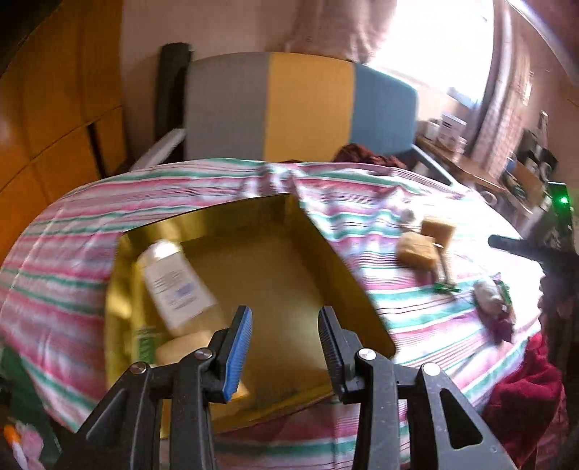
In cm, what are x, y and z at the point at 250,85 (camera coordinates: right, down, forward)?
(-14.6, -71.5, 75.0)

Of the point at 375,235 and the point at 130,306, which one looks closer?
the point at 130,306

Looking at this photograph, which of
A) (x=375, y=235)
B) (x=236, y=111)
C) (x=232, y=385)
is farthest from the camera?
(x=236, y=111)

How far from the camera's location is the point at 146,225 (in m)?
0.283

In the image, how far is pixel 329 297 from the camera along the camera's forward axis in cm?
28.1

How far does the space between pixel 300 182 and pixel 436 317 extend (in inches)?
14.77

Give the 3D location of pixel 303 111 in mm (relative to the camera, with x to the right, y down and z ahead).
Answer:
(81, -614, 828)

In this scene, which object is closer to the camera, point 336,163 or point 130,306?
point 130,306

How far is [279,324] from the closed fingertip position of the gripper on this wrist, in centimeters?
13.2

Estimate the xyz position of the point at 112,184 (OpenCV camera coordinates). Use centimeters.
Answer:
(-45.6, -18.0, 43.8)

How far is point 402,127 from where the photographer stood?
876 millimetres

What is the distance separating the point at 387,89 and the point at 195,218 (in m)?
1.071

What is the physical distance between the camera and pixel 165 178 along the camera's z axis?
0.452m

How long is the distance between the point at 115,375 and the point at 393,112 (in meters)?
1.265

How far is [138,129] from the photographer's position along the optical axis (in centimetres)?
98.4

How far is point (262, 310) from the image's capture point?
26.5 centimetres

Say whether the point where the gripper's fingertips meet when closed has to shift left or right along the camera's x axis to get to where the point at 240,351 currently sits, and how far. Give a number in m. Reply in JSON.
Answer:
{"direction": "left", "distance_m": 0.018}

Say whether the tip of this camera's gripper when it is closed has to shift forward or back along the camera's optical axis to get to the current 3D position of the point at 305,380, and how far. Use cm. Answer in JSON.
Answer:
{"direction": "forward", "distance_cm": 7.7}

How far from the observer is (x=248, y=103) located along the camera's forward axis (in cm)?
79.5

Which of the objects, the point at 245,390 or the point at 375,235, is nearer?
the point at 245,390

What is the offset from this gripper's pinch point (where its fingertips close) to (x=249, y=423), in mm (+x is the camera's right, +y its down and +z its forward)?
(-34, 127, 34)

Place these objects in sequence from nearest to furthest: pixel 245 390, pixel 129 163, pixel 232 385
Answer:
pixel 232 385
pixel 245 390
pixel 129 163

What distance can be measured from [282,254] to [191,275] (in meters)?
0.144

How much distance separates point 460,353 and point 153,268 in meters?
0.425

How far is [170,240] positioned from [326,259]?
235 millimetres

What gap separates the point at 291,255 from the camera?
32.8cm

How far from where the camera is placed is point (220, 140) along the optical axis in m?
0.885
